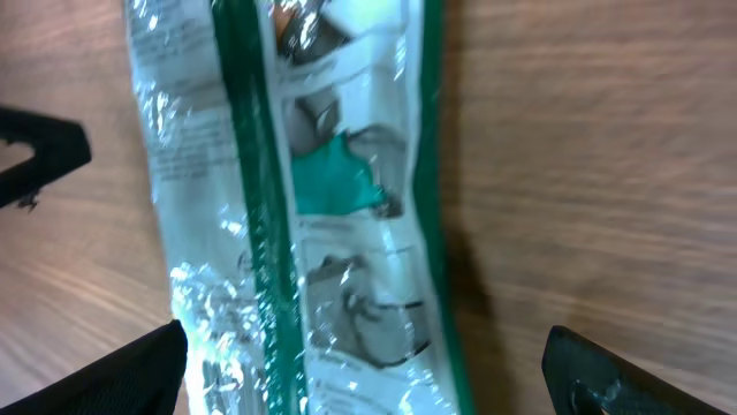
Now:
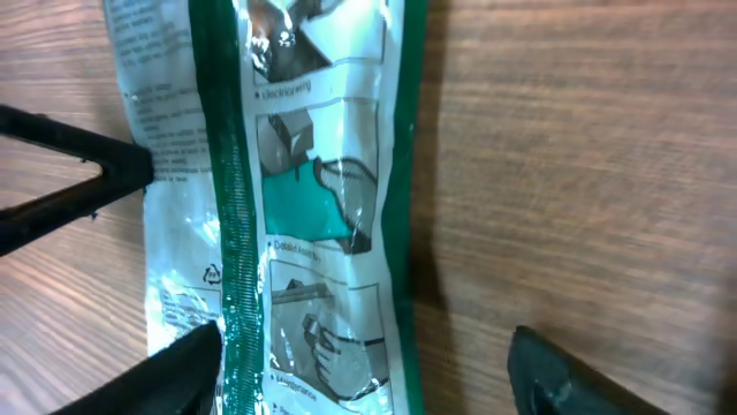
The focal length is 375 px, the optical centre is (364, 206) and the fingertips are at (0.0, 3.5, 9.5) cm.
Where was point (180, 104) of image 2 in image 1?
[200, 98]
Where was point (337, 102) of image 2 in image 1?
[362, 73]
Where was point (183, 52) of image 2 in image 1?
[205, 46]
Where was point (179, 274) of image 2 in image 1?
[211, 266]
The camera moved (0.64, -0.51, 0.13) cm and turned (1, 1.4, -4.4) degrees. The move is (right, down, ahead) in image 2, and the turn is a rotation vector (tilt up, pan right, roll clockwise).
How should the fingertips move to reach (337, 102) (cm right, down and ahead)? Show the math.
In image 1: (362, 73)
Lens distortion: small
Without the rotation = (362, 73) rotated by (-1, -1.4, 4.4) degrees = (363, 80)
Disparity in x = 363 − 337 = 26 px
Pixels from centre = 363 − 364 = -1 px
Depth = (focal length × move right − pixels from centre × move ahead) ÷ disparity = (375 × 0.64 − (-1) × 0.13) ÷ 26 = (240 − (-0.13)) ÷ 26 = 240.13 ÷ 26 = 9.2 cm
Right of the camera = (x − centre x) × depth ÷ focal length = (337 − 364) × 9.2 ÷ 375 = -0.7 cm
Down from the camera = (y − centre y) × depth ÷ focal length = (102 − 206) × 9.2 ÷ 375 = -2.6 cm
Offset = (right, down, depth) − fingertips = (-0.7, -2.6, 9.2) − (0.0, 3.5, 9.5) = (-0.7, -6.1, -0.3) cm
Between the fingers? no
